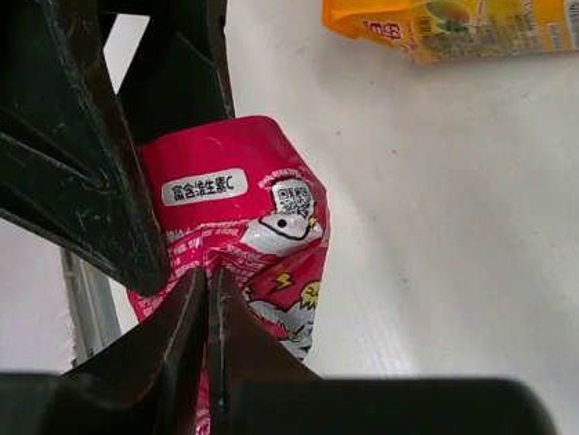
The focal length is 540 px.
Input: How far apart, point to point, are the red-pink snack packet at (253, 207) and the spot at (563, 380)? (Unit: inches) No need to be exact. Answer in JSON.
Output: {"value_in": 7}
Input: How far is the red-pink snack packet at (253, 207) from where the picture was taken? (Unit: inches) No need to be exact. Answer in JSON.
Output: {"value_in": 6}
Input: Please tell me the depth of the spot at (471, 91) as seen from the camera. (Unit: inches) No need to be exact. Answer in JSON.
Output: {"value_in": 12}
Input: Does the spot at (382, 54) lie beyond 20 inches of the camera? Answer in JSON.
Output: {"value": false}
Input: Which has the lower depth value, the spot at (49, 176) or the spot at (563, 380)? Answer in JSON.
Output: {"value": "spot at (49, 176)"}
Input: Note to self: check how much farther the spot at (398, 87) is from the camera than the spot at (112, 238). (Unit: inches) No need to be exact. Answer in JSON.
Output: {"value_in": 6}
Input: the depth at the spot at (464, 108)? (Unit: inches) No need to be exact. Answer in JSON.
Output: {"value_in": 12}
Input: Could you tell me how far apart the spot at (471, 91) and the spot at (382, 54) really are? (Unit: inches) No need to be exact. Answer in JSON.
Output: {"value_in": 2}
